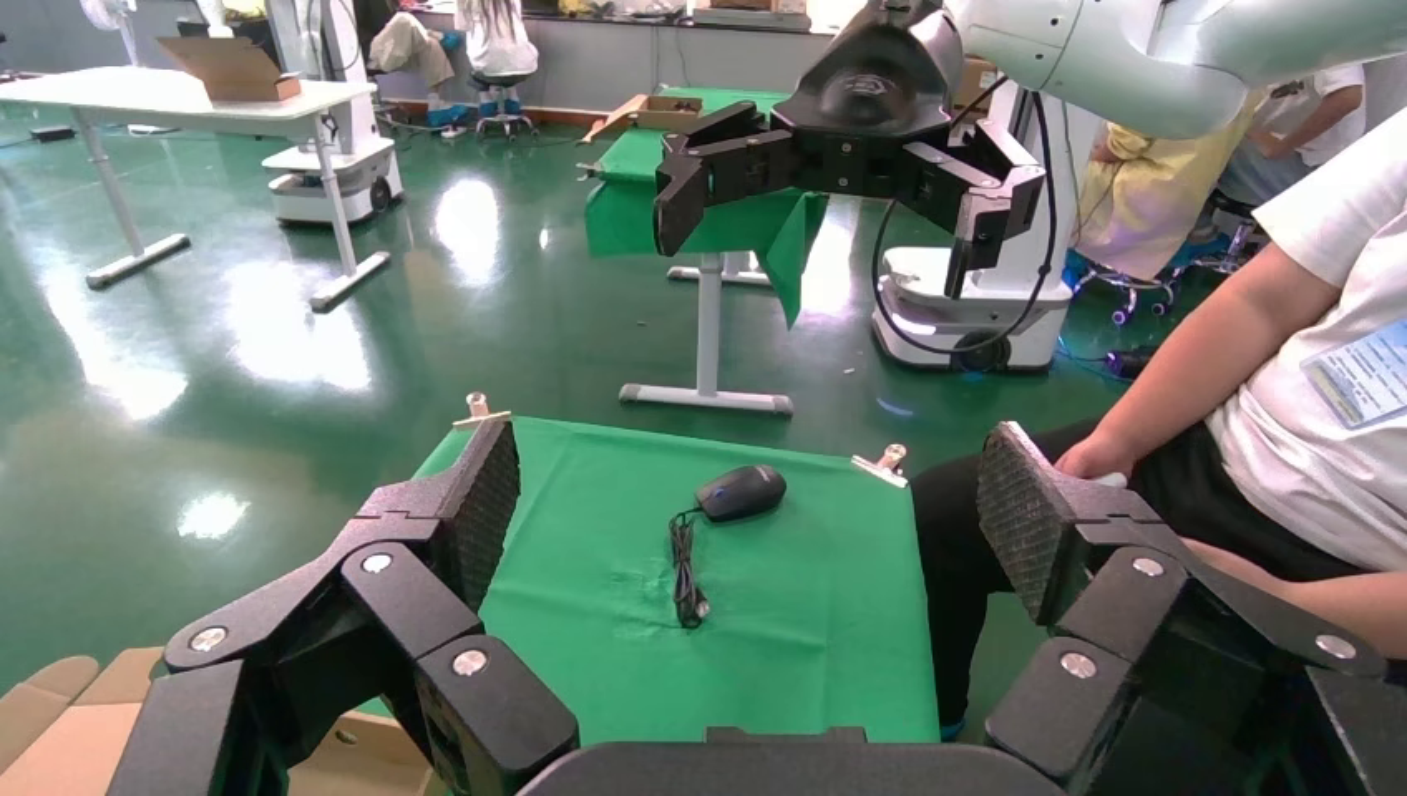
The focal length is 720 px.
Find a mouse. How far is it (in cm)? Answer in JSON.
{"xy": [745, 493], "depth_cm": 84.0}
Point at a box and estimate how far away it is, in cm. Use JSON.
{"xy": [70, 708], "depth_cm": 59.5}
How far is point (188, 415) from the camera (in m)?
2.225
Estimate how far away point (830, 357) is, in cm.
273.3
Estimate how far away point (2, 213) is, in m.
3.464
